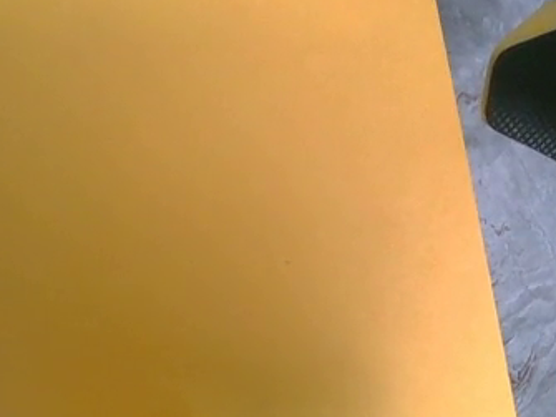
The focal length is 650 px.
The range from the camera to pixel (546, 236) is 286 mm.
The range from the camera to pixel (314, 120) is 89 mm.
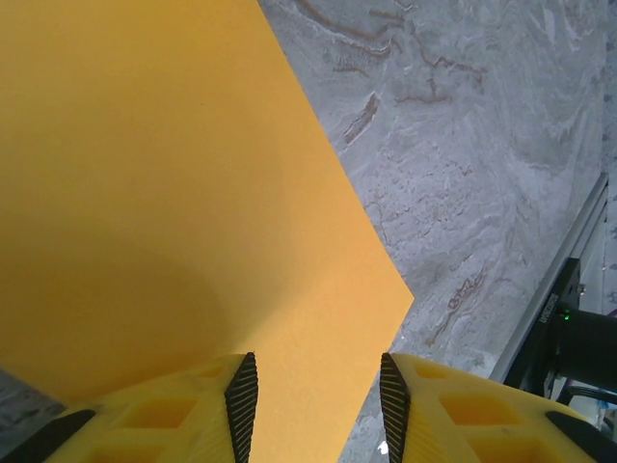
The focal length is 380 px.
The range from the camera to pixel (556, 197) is 338 mm.
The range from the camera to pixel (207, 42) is 88 mm.
